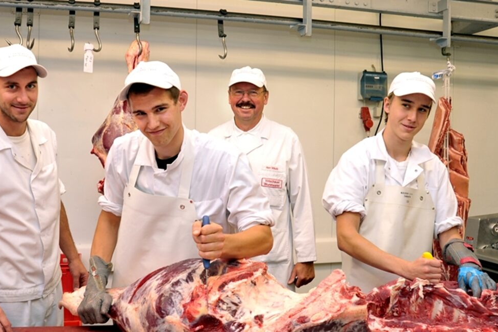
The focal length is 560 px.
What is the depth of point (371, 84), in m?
4.68
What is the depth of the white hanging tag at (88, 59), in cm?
384.0
